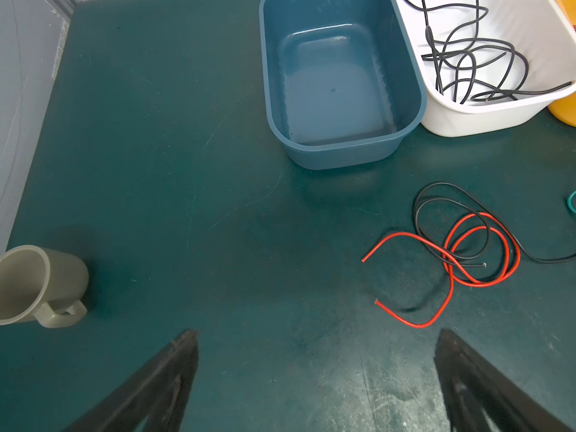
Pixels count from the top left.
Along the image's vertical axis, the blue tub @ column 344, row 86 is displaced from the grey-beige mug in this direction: up.
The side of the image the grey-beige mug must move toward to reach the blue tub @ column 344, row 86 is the right.
